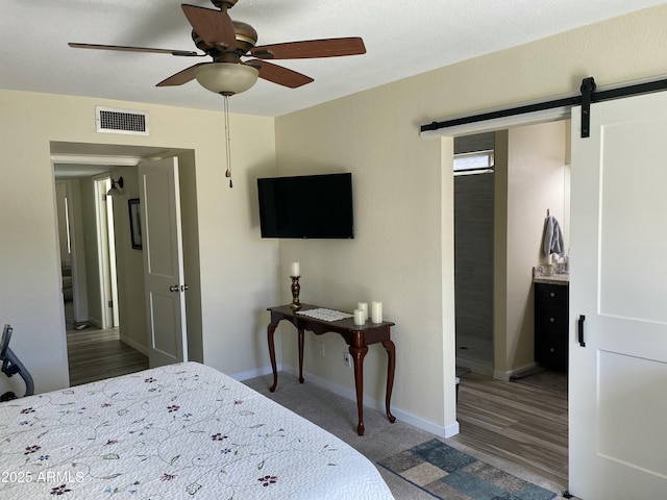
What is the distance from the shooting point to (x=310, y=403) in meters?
3.97

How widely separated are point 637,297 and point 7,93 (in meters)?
3.99

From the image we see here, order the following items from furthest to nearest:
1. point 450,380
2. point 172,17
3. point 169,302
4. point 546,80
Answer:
point 169,302 → point 450,380 → point 546,80 → point 172,17

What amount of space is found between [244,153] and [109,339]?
3.42 metres

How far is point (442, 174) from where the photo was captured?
3.19m

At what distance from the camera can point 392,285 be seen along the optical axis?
3.60 metres

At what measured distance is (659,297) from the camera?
7.29 feet

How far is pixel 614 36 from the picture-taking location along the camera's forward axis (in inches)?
92.1

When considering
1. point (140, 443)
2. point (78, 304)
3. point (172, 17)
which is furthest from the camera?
point (78, 304)

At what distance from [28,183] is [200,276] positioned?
1451mm

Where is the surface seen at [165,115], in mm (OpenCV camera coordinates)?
(-1364, -1094, 4020)

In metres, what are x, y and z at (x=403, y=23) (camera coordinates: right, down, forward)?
(0.34, -1.08, 2.36)

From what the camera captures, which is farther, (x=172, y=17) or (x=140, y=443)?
(x=172, y=17)

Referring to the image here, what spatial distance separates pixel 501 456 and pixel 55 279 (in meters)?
3.27

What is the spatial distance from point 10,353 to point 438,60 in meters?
3.20

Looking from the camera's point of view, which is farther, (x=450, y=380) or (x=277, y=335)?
(x=277, y=335)

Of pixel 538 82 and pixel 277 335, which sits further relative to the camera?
pixel 277 335

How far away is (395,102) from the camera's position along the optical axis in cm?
347

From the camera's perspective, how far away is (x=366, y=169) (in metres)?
3.74

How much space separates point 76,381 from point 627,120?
4862 mm

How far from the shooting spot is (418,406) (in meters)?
3.48

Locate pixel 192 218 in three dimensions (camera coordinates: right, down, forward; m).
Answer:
(-1.23, -0.28, 4.33)

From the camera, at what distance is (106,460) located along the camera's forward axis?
67.1 inches
